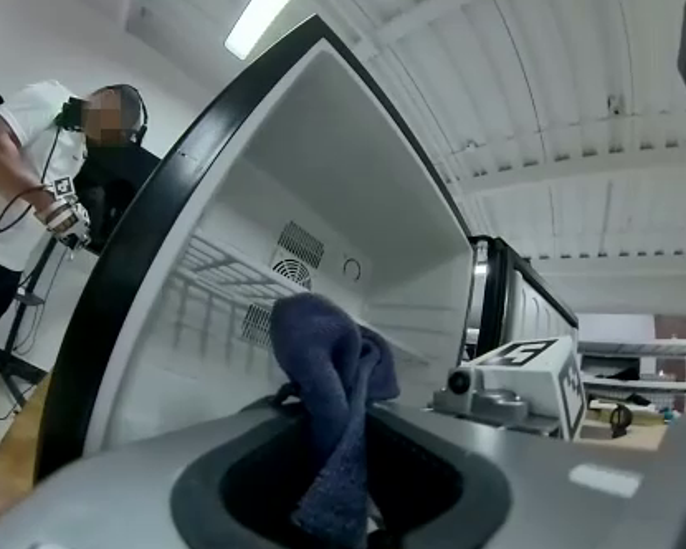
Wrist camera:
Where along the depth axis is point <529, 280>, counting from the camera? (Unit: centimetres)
40.0 cm
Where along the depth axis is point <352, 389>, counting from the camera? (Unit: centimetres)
9.9 cm
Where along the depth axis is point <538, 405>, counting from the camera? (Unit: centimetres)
11.9 cm
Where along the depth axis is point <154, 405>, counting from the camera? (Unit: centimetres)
23.7 cm
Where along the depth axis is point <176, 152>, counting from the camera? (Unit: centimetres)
10.2 cm
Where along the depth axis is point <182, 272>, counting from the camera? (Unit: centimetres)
27.4 cm
